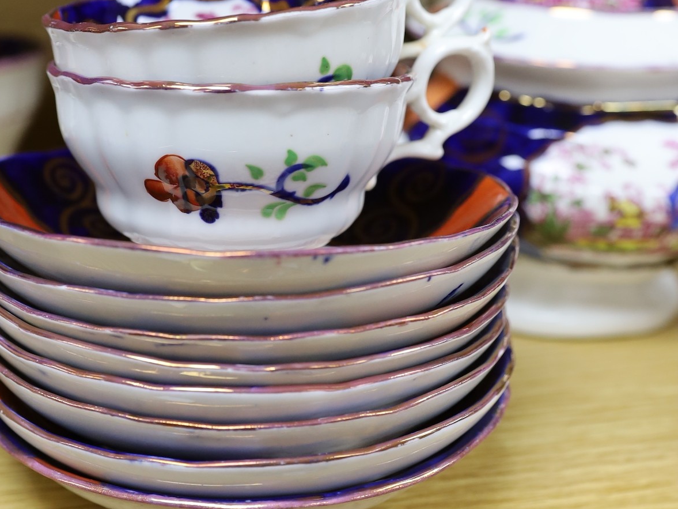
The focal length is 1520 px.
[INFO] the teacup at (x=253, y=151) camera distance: 39 centimeters.
